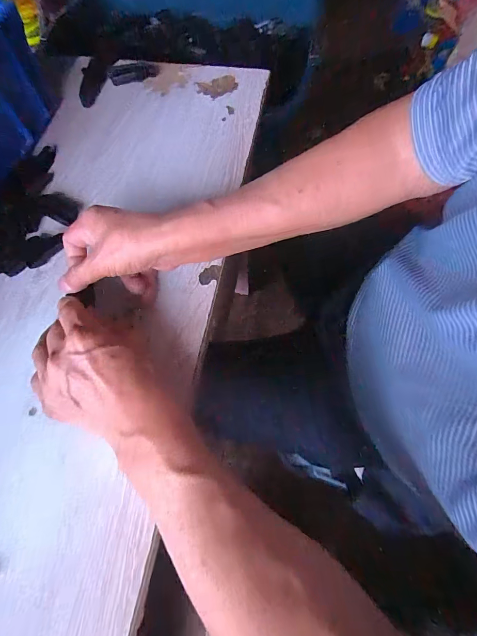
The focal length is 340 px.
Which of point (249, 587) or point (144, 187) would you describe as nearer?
point (249, 587)

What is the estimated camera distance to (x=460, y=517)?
0.731ft

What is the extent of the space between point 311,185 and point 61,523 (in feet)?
1.130

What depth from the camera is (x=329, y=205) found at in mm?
283

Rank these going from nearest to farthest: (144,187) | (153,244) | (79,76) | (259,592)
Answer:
1. (259,592)
2. (153,244)
3. (144,187)
4. (79,76)

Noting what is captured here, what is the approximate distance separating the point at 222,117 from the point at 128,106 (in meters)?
0.148

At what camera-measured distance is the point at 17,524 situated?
296 millimetres

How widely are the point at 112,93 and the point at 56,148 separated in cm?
13.3

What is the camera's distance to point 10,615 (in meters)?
0.282

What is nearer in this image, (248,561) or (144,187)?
(248,561)

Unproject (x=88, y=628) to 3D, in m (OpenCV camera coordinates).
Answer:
(-0.111, 0.219, 0.280)

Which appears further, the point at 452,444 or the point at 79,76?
the point at 79,76

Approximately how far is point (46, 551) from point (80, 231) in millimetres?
265

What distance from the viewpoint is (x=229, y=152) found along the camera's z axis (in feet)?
1.352

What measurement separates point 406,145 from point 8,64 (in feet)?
1.529

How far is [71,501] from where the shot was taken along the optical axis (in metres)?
0.304

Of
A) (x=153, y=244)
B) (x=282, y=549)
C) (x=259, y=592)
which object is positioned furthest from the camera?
(x=153, y=244)

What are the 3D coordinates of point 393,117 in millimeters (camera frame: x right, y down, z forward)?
(126, -167, 260)

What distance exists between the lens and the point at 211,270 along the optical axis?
0.359m

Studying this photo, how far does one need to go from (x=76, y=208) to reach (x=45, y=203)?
3.9cm

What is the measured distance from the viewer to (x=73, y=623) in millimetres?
281

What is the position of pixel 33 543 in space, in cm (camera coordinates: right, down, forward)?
(-16.4, 17.3, 29.3)

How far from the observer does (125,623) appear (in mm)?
278
